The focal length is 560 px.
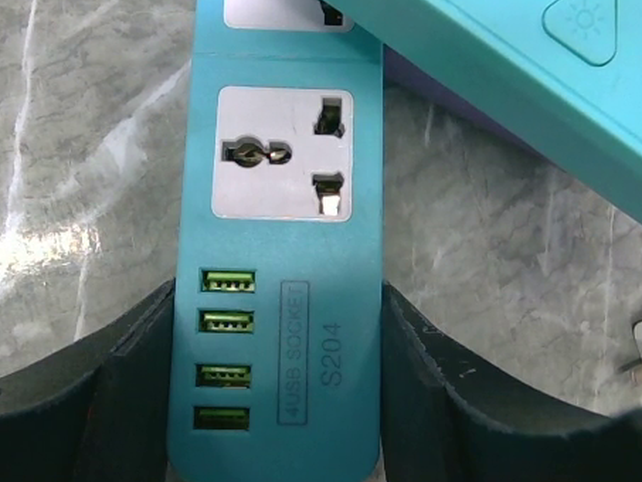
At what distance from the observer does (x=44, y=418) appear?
65mm

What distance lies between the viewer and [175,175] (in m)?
0.162

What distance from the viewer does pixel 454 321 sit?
186 millimetres

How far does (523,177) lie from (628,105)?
106mm

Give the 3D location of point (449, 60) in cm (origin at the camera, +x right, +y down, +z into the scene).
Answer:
(2.5, -3.5, 10.9)

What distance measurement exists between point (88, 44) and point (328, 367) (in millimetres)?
115

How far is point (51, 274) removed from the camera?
5.82 inches

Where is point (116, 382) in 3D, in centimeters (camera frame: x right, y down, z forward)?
(-3.3, 2.3, 8.9)

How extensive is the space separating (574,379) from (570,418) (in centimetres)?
14.7

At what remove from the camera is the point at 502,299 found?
0.193 metres

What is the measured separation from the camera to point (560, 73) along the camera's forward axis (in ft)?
0.319

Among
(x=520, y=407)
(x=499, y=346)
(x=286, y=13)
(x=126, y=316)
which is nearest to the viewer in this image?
(x=520, y=407)

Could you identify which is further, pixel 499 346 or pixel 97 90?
pixel 499 346

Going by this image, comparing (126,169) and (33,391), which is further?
(126,169)

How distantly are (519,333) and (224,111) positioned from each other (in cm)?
12.7

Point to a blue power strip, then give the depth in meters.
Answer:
(286, 213), 0.130 meters

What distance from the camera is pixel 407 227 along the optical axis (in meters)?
0.185

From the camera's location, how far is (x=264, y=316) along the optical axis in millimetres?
126
